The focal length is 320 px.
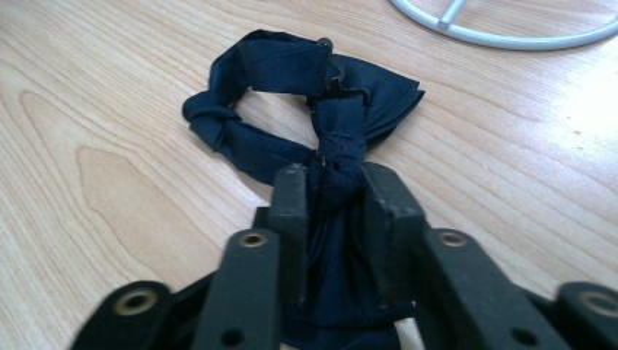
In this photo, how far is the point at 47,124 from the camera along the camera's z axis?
5.75 inches

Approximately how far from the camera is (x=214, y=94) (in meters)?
0.127

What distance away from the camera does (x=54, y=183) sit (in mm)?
128

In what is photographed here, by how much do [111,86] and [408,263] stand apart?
161mm

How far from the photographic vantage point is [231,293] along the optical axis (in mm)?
53

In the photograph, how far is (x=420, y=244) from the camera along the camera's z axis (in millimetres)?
70

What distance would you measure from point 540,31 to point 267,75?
142mm

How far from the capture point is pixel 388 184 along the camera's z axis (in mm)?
84

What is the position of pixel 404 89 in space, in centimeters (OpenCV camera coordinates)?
(3.6, -3.1, 11.7)

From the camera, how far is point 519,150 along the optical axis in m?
0.121

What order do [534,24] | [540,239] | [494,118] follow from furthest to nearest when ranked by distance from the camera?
[534,24]
[494,118]
[540,239]

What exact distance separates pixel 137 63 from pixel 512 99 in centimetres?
18.1

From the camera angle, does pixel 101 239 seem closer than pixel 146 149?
Yes

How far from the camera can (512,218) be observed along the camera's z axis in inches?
4.22

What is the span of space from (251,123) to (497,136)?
0.100 meters

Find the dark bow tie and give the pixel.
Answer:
[306,110]

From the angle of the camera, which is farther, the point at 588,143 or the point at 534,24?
the point at 534,24

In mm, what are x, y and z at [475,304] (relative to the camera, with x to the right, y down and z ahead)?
(27, 21, 51)
